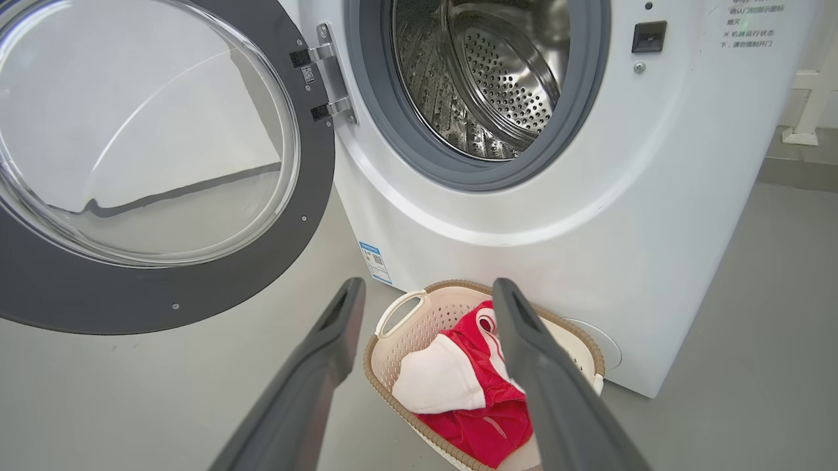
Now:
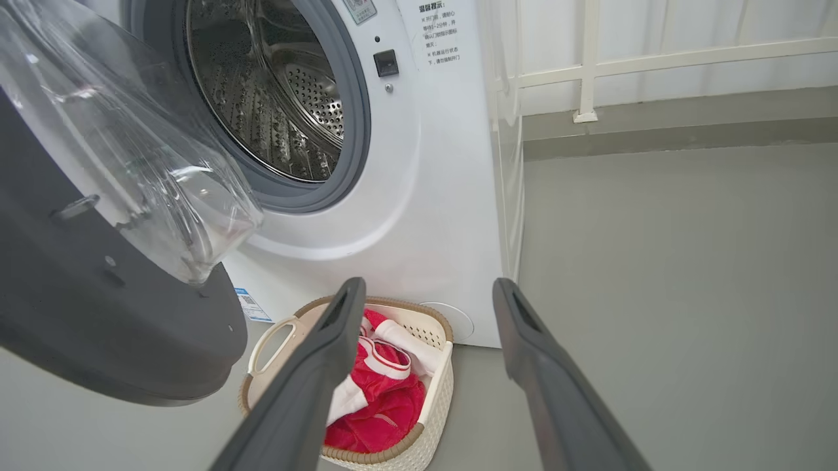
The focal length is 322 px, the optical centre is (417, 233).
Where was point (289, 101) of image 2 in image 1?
[459, 67]
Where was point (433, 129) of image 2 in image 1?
[686, 129]
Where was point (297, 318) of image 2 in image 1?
[426, 293]
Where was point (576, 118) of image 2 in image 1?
[787, 137]
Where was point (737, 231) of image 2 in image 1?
out of view
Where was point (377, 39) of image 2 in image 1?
[648, 6]
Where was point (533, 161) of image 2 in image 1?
hidden
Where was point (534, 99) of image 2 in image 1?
hidden
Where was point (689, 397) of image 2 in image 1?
out of view
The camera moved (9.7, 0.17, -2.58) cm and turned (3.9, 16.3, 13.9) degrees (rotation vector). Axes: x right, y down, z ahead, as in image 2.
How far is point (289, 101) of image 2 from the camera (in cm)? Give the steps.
In image 1: (459, 67)
Lens distortion: small
With the camera's turn undone = (459, 67) rotated by (-3.9, -16.3, -13.9) degrees = (329, 97)
Shift in x = 329 - 289 = 40 px
Pixels from centre = 329 - 417 = -88 px
Depth = (focal length × move right - pixels from centre × move ahead) / shift = (322 × 9.7 - (-88) × (-2.58)) / 40 = (3123.4 - 227.04) / 40 = 2896.36 / 40 = 72.4 cm
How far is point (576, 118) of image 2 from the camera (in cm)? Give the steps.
In image 1: (787, 137)
Lens distortion: too large to triangulate
Estimated depth ≈ 103.9 cm
